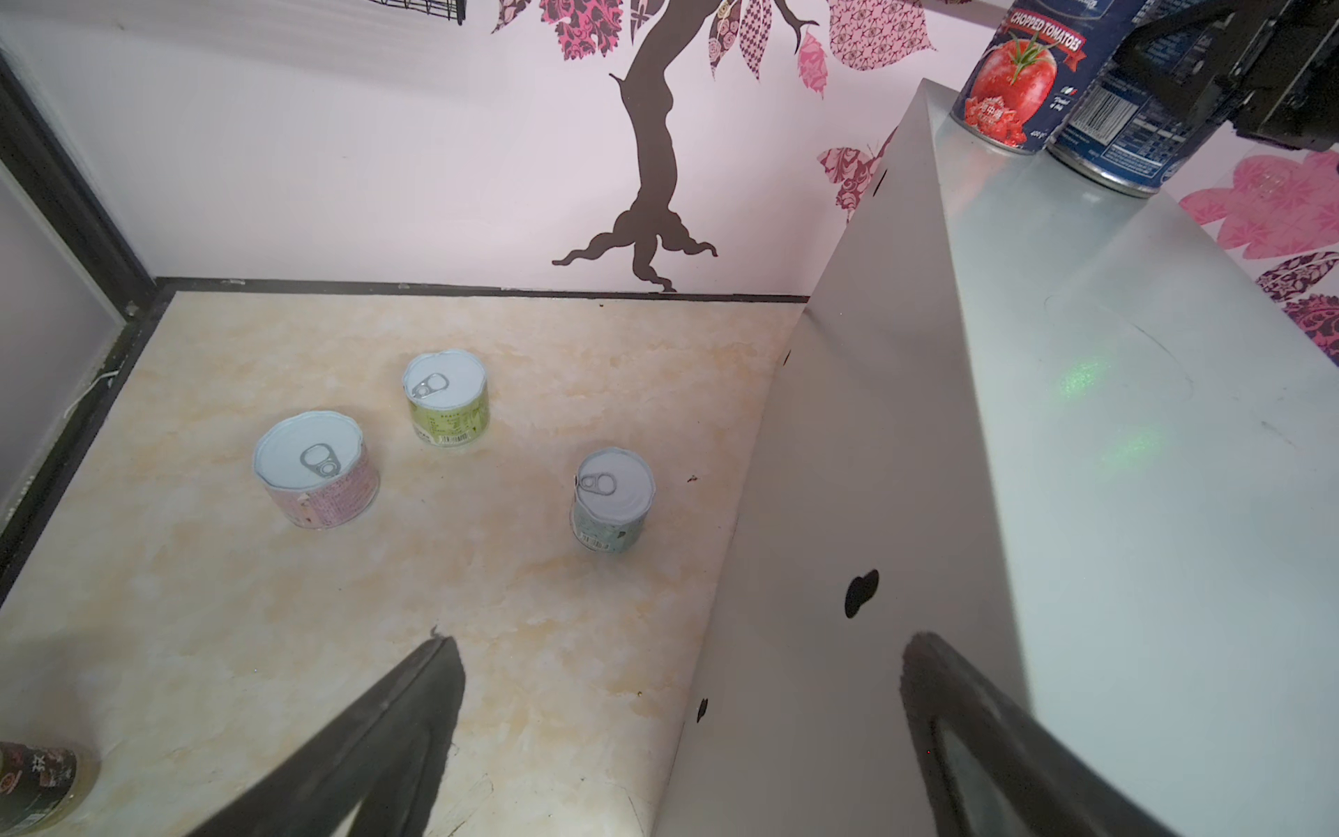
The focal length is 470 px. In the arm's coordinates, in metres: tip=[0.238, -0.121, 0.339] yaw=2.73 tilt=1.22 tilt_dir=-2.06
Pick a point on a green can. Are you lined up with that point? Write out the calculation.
Green can: at (443, 379)
Spot straight below the gripper: (577, 808)
Gap right in the picture ≈ -0.170 m
Gap up in the picture ≈ 0.300 m
Picture right, in the arm's axes = (cos(yaw), sin(yaw)) = (cos(2.73), sin(2.73)) = (-0.916, 0.400)
Picture up, in the arm's axes = (-sin(yaw), cos(yaw)) = (-0.400, -0.916)
Move = gap right × picture right + gap up × picture up = -0.170 × (-0.916, 0.400) + 0.300 × (-0.400, -0.916) = (0.036, -0.343) m
Target = tip + move = (0.238, -0.121) + (0.036, -0.343) = (0.274, -0.464) m
Length of the move = √(0.036² + (-0.343)²) = 0.345 m
Lined up (within 0.02 m)? 0.345 ≥ 0.02, so no
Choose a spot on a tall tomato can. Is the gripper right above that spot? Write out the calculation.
Tall tomato can: at (1057, 39)
Spot straight below the gripper: (577, 808)
Gap right in the picture ≈ 0.241 m
Gap up in the picture ≈ 0.334 m
Picture right, in the arm's axes = (cos(yaw), sin(yaw)) = (cos(2.73), sin(2.73)) = (-0.916, 0.400)
Picture up, in the arm's axes = (-sin(yaw), cos(yaw)) = (-0.400, -0.916)
Move = gap right × picture right + gap up × picture up = 0.241 × (-0.916, 0.400) + 0.334 × (-0.400, -0.916) = (-0.354, -0.210) m
Target = tip + move = (0.238, -0.121) + (-0.354, -0.210) = (-0.116, -0.331) m
Length of the move = √((-0.354)² + (-0.210)²) = 0.412 m
Lined up (within 0.02 m)? 0.412 ≥ 0.02, so no
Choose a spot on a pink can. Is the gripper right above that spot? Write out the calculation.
Pink can: at (318, 475)
Spot straight below the gripper: (577, 808)
Gap right in the picture ≈ -0.230 m
Gap up in the picture ≈ 0.188 m
Picture right, in the arm's axes = (cos(yaw), sin(yaw)) = (cos(2.73), sin(2.73)) = (-0.916, 0.400)
Picture up, in the arm's axes = (-sin(yaw), cos(yaw)) = (-0.400, -0.916)
Move = gap right × picture right + gap up × picture up = -0.230 × (-0.916, 0.400) + 0.188 × (-0.400, -0.916) = (0.135, -0.264) m
Target = tip + move = (0.238, -0.121) + (0.135, -0.264) = (0.373, -0.385) m
Length of the move = √(0.135² + (-0.264)²) = 0.297 m
Lined up (within 0.02 m)? 0.297 ≥ 0.02, so no
